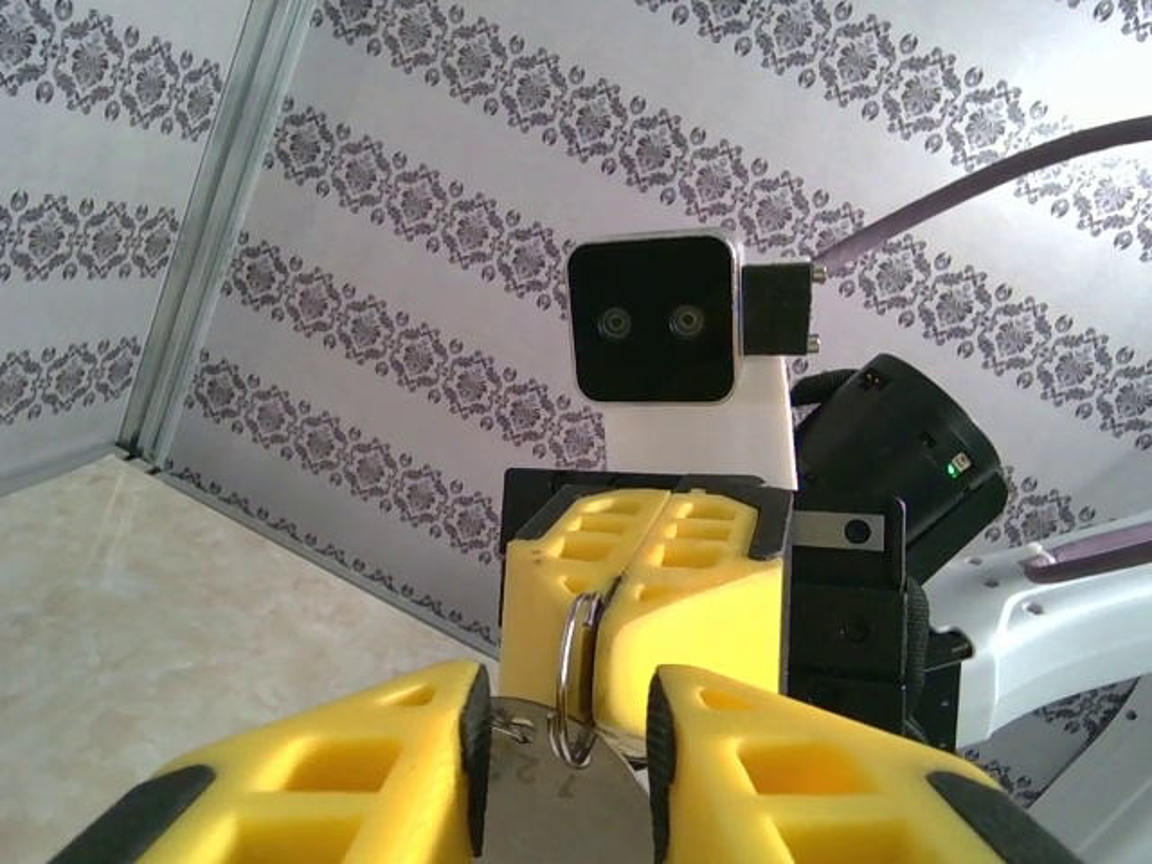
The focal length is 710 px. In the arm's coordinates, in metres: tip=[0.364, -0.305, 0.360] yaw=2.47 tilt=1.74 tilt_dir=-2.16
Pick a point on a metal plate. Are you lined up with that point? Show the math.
Metal plate: at (553, 814)
Spot straight below the gripper: (518, 790)
Offset right in the image ≈ 0.005 m
Offset up in the image ≈ -0.001 m
Image right, in the arm's axes = (cos(yaw), sin(yaw)) = (cos(2.47), sin(2.47)) = (-0.783, 0.622)
Image up, in the arm's axes = (-sin(yaw), cos(yaw)) = (-0.622, -0.783)
Move = offset right × image right + offset up × image up = 0.005 × (-0.783, 0.622) + (-0.001) × (-0.622, -0.783) = (-0.003, 0.004) m
Target = tip + move = (0.364, -0.305) + (-0.003, 0.004) = (0.361, -0.301) m
Length of the move = √((-0.003)² + 0.004²) = 0.005 m
Lined up (within 0.02 m)? 0.005 < 0.02, so yes
